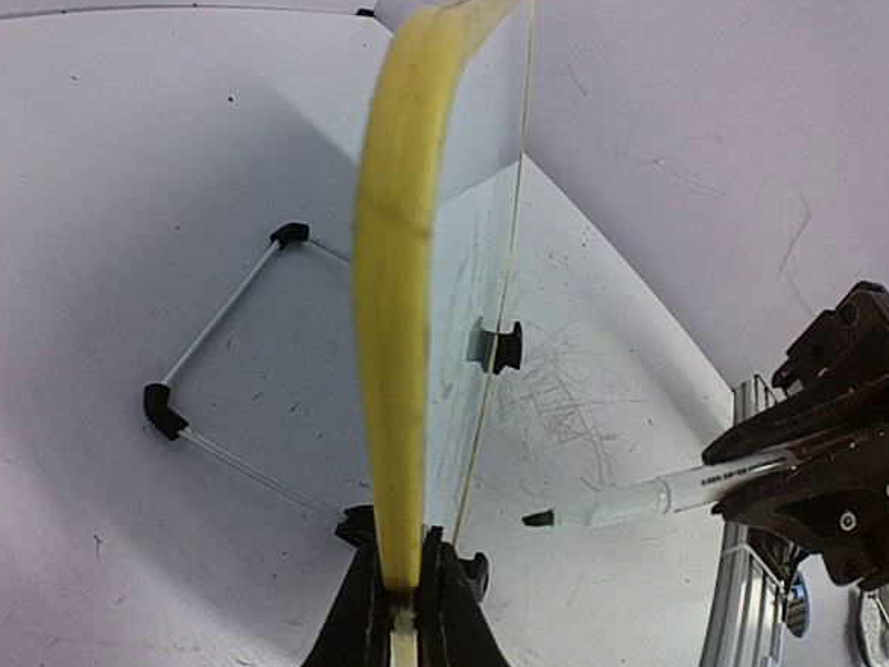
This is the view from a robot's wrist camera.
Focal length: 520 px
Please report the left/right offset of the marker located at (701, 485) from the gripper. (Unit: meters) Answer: That's 0.068m to the right.
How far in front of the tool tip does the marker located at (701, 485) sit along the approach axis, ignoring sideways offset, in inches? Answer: 0.5in along the approach axis.
